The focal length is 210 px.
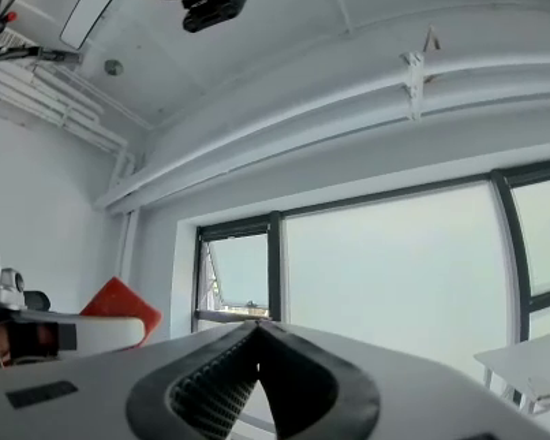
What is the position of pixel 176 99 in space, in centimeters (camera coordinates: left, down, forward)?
(115.3, -144.9, 209.7)

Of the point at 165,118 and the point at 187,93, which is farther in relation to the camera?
the point at 165,118

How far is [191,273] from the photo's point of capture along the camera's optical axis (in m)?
1.88

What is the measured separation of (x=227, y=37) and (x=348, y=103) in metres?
1.45

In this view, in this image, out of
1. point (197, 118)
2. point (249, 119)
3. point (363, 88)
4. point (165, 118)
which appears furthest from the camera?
point (165, 118)

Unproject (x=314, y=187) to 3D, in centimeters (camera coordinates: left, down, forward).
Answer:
(-25.1, -20.1, 129.2)

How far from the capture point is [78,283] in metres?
1.64

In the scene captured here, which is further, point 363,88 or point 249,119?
point 249,119

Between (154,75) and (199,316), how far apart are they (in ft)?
8.39

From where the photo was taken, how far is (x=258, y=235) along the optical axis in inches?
70.81

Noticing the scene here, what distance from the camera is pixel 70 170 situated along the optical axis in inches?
67.33

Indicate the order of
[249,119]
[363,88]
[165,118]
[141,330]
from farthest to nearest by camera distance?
[165,118] → [249,119] → [363,88] → [141,330]

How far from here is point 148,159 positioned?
7.594 feet

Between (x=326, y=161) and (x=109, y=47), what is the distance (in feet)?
7.87

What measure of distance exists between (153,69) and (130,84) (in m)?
0.39

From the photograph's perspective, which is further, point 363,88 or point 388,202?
point 388,202

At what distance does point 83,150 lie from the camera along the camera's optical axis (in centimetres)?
185.5

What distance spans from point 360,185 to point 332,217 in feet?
1.21

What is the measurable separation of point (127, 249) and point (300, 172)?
191.5 centimetres

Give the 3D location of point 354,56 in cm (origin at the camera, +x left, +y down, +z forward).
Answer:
(-61.4, -121.4, 127.6)

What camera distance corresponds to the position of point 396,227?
51.83 inches

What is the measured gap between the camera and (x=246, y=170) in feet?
4.90

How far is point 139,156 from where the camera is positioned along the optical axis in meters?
2.33
